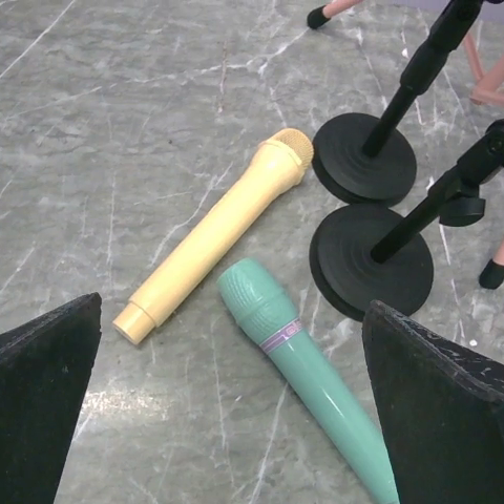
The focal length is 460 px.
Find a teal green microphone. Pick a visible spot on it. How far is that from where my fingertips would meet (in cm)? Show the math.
Where the fingertips would meet: pixel (230, 308), depth ≈ 14.9 cm
Teal green microphone: pixel (260, 305), depth ≈ 33.6 cm
Ahead = object depth - fingertip depth = 33.6 - 14.9 = 18.7 cm
Right of the fingertips ≈ 1.5 cm
Down from the fingertips ≈ 2.0 cm
Straight-line distance = √(ahead² + right² + down²) = √(18.7² + 1.5² + 2.0²) = 18.9 cm
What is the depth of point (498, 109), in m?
0.540
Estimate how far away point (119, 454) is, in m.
0.315
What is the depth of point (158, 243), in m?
0.387
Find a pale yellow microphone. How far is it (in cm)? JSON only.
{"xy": [278, 165], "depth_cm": 39.1}
